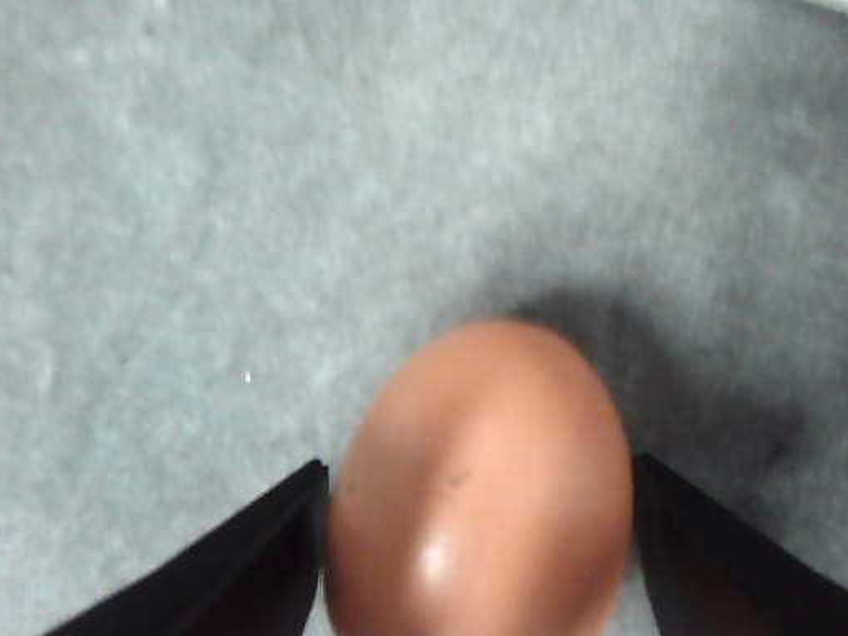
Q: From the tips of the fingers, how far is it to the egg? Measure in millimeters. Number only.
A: 32
